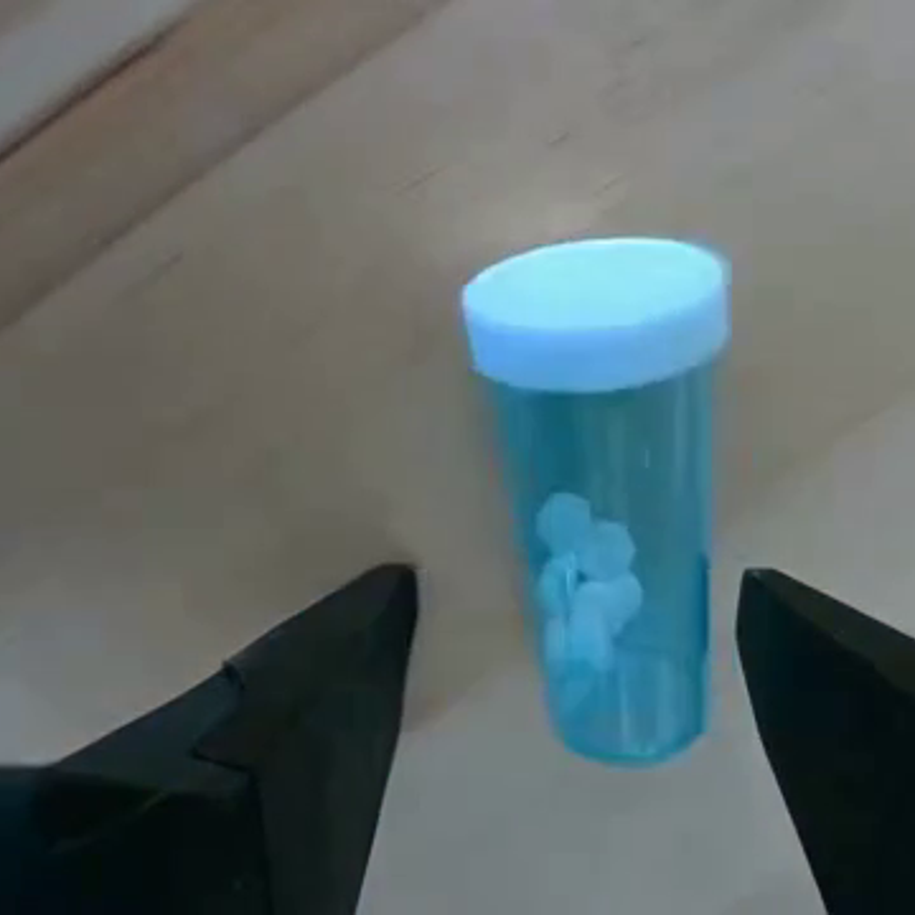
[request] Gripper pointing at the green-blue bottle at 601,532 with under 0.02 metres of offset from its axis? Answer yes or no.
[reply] Yes
